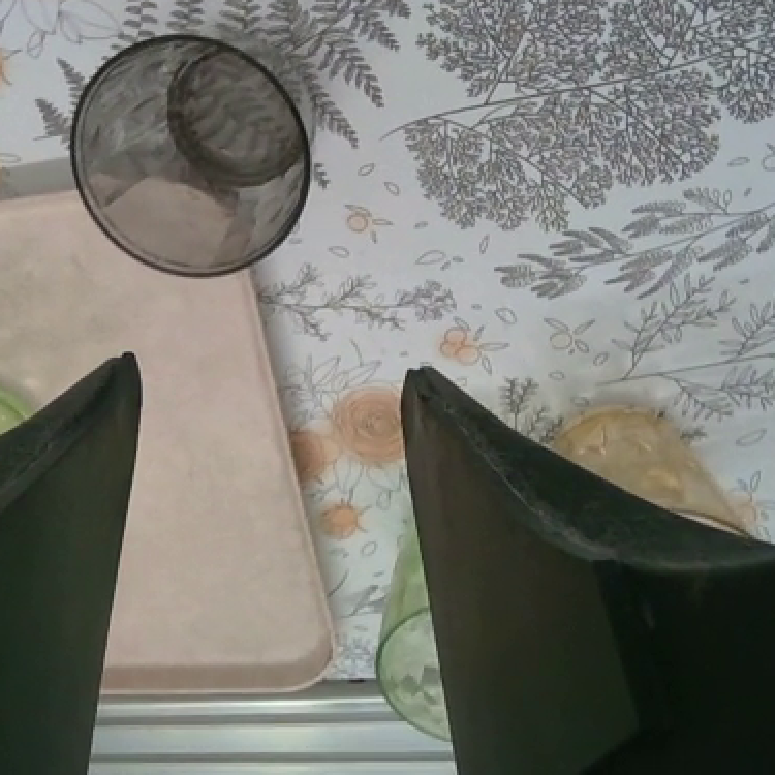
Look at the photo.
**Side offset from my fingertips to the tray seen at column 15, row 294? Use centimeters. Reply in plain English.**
Something like 11.4 cm to the left.

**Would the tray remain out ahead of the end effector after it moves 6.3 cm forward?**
Yes.

